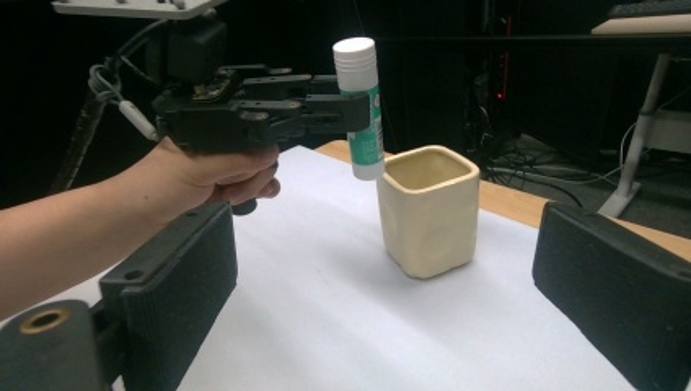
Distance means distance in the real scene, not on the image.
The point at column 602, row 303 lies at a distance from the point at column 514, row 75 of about 222.0 cm.
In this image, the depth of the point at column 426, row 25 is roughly 139.5 cm.
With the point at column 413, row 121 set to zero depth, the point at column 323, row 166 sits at -100.3 cm.
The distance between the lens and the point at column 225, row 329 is 33.7 cm.
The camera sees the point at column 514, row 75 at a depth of 198.3 cm.
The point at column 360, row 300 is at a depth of 34.7 cm.
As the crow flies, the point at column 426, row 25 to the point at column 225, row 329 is 139.5 cm.
